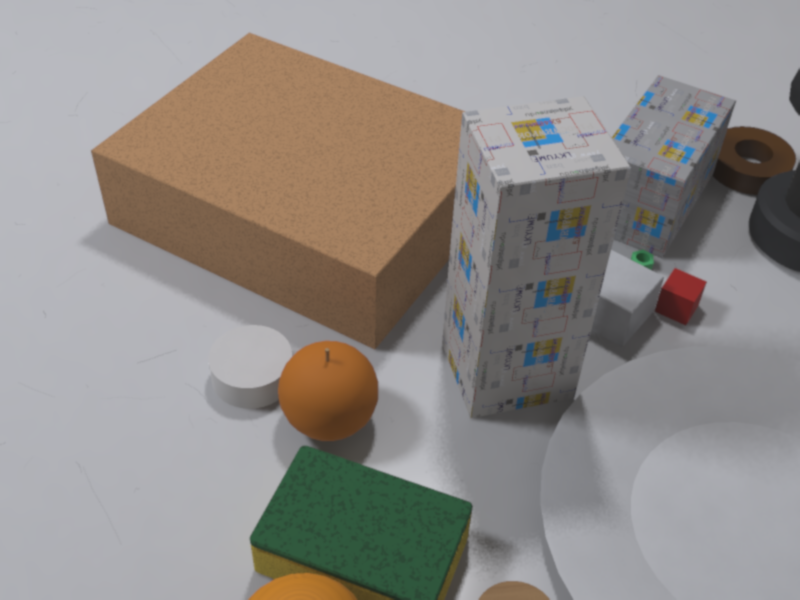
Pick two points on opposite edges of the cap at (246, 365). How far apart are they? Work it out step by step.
Physical size ≈ 5.8 cm
Opposite edges: (235, 405), (259, 325)
Size in the image = √((259 − 235)² + (405 − 325)²) = 84 px
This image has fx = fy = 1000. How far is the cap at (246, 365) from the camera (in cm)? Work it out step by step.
Depth = focal length × physical size ÷ size in the image = 1000 × 5.8 ÷ 84 = 69.0 cm
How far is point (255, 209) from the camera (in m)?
0.69
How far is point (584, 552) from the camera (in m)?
0.58
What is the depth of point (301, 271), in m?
0.69
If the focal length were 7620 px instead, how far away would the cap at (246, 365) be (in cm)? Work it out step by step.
Depth = focal length × physical size ÷ size in the image = 7620 × 5.8 ÷ 84 = 526.1 cm
